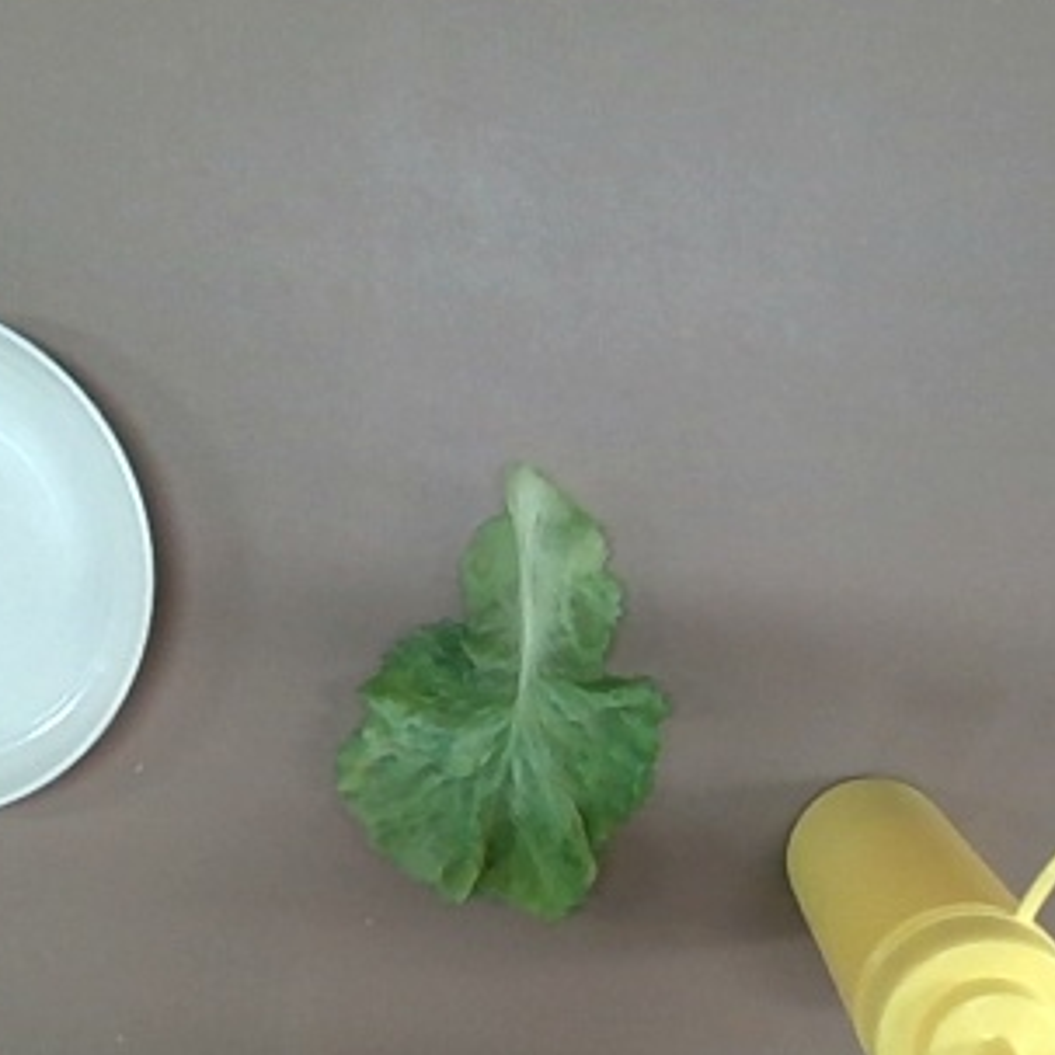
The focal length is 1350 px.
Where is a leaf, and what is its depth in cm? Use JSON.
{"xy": [492, 767], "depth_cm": 51.8}
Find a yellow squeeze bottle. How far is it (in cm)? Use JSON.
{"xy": [973, 1011], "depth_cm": 36.2}
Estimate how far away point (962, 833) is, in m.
0.53
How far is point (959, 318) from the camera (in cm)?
48.8
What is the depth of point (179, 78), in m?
0.49
